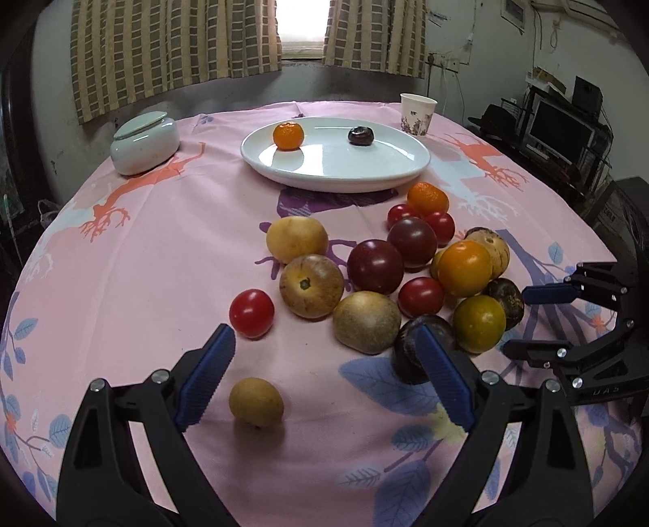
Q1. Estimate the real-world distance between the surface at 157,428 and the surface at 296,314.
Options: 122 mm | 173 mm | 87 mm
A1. 122 mm

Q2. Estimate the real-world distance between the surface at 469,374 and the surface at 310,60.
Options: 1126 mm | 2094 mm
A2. 1126 mm

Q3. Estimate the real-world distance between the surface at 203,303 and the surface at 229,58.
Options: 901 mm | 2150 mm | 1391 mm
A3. 901 mm

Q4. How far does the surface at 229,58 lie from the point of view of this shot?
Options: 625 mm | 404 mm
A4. 625 mm

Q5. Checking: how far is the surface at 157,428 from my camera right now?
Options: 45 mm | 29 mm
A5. 45 mm

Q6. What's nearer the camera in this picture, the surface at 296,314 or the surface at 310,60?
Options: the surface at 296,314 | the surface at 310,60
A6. the surface at 296,314

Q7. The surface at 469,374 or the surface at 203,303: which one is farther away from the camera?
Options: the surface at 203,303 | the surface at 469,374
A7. the surface at 203,303

